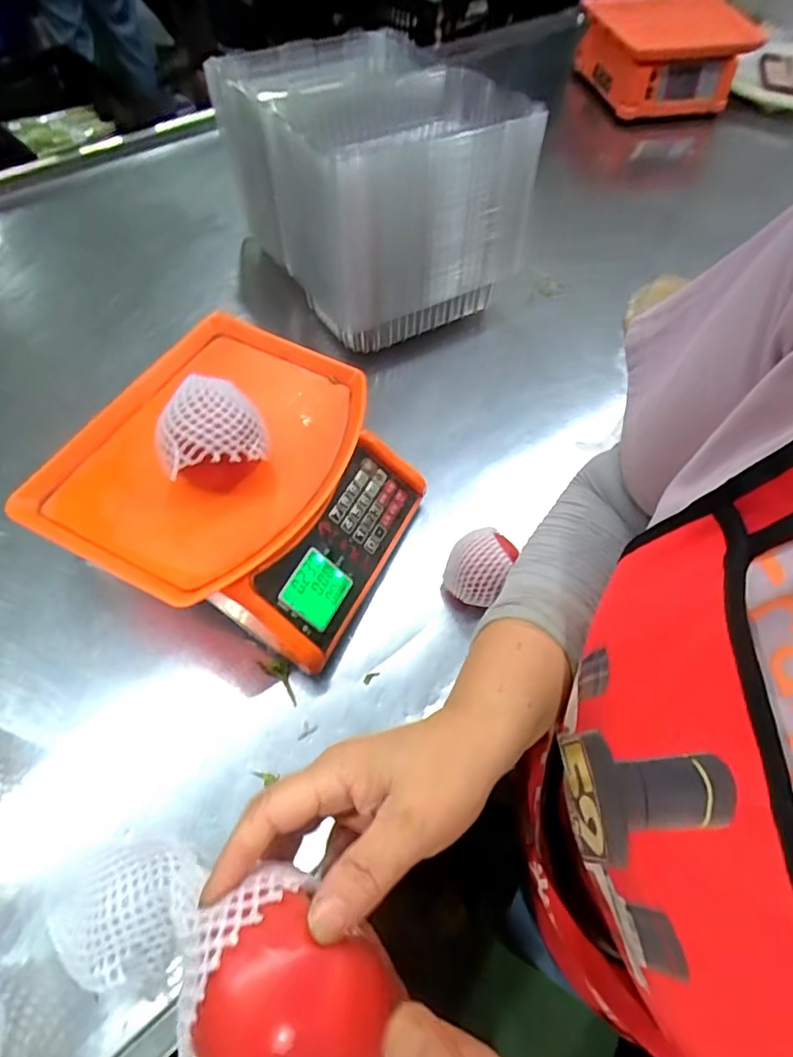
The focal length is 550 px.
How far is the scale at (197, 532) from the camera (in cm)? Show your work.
Edge pixels: (70, 437), (366, 598)
Physical size ≈ 33.0 cm
Size in pixels = √((366 - 70)² + (598 - 437)²) = 337 px
Depth = focal length × physical size / size in pixels = 550 × 33.0 / 337 = 53.9 cm
